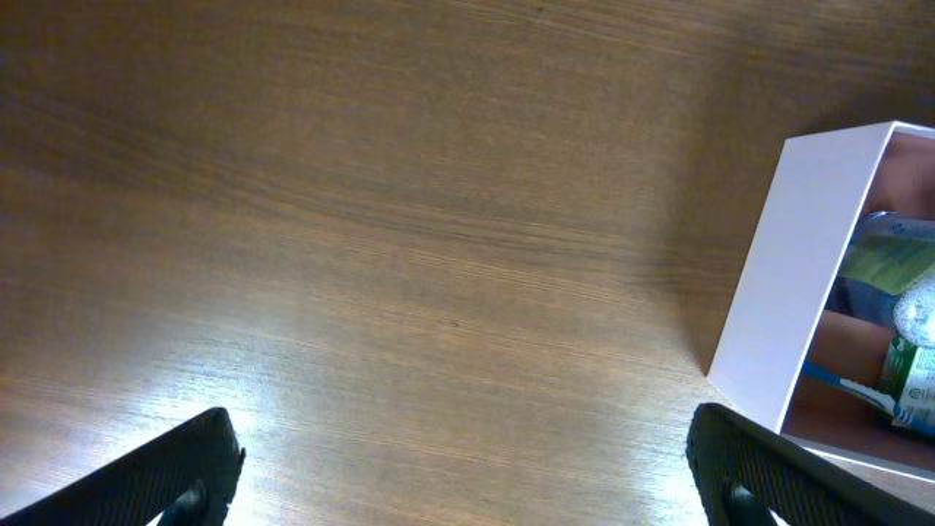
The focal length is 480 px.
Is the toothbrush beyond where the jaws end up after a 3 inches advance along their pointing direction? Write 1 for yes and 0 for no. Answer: 1
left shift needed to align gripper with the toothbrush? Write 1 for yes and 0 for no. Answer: 0
